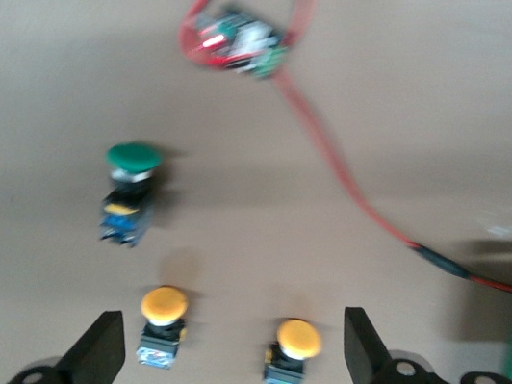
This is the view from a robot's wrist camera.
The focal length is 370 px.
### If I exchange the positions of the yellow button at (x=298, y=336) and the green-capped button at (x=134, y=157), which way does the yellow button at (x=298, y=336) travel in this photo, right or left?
left

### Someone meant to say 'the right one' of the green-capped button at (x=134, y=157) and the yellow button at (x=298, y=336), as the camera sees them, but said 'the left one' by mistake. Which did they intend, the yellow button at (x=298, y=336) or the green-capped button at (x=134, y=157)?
the yellow button

